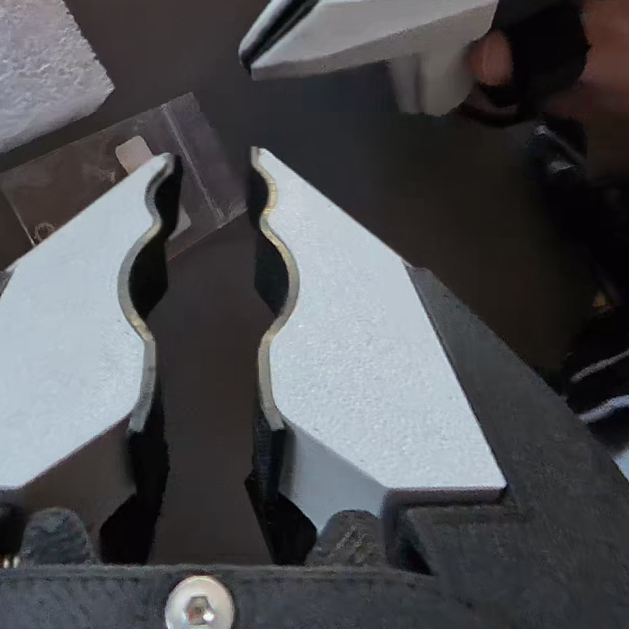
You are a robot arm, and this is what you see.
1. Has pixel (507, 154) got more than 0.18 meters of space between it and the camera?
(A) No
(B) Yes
B
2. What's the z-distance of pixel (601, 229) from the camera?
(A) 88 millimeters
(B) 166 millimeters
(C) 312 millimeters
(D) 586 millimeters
C
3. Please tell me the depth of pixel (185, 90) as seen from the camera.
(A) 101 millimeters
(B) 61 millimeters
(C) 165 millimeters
C
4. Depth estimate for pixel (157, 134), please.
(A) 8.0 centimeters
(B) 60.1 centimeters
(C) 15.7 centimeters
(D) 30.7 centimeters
C
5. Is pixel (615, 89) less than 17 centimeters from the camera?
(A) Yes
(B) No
B
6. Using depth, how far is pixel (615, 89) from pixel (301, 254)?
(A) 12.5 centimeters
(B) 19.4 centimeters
B
